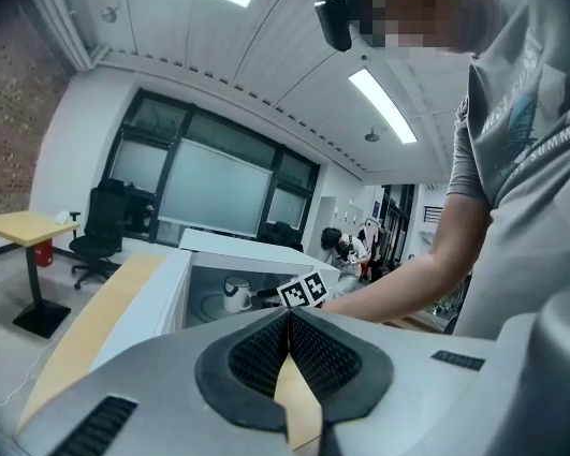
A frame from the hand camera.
In the depth comparison of the surface at [374, 202] and the surface at [199, 147], the closer one is the surface at [199, 147].
The depth of the surface at [307, 231] is 3.22 metres.
The surface at [136, 187] sits 1.86 metres from the camera.
The depth of the surface at [228, 217] is 2.67 metres.
